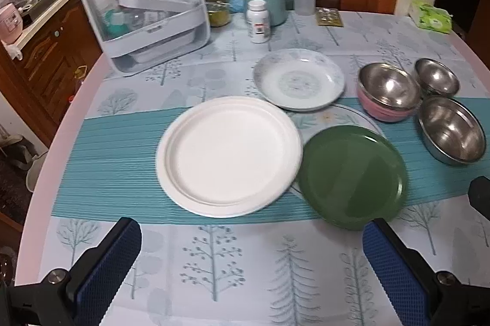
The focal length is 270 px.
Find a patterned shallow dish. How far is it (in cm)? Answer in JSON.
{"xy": [298, 84], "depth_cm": 49.7}
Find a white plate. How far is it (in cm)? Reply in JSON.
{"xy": [229, 155], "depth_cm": 41.6}
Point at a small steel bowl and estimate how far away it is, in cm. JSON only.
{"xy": [437, 77], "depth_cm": 44.6}
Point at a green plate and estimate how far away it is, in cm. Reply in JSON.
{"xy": [352, 177], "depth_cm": 37.5}
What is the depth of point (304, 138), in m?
0.43
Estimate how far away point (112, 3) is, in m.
0.44
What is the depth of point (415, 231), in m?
0.32
